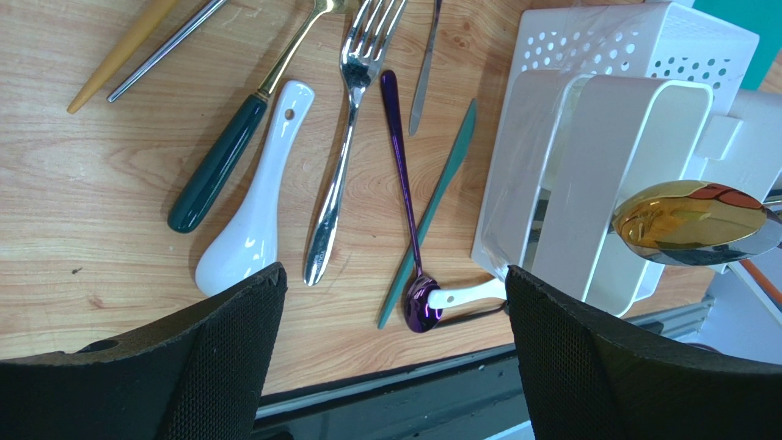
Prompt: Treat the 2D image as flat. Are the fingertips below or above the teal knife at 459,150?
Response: The fingertips appear below the teal knife at 459,150 in the 2D image.

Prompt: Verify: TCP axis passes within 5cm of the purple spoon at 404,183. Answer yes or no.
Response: no

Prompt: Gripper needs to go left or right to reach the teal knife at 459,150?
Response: Relative to the end effector, the teal knife at 459,150 falls on the right.

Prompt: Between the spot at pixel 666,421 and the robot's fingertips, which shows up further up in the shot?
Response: The robot's fingertips are further up in the shot.

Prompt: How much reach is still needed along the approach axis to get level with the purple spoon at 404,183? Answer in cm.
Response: The remaining forward travel before the fingers are even with the purple spoon at 404,183 is 12.1cm.

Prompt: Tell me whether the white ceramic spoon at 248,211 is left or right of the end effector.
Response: Relative to the gripper, the white ceramic spoon at 248,211 is on the left.

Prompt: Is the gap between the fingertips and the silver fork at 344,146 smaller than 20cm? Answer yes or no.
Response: yes

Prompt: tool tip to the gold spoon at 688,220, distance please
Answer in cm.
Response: Measured at the fingertips, my distance to the gold spoon at 688,220 is 12.0cm.

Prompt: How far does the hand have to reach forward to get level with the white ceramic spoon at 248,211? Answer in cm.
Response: Looking down the gripper's axis, the fingertips are behind the white ceramic spoon at 248,211 by 6.5cm.

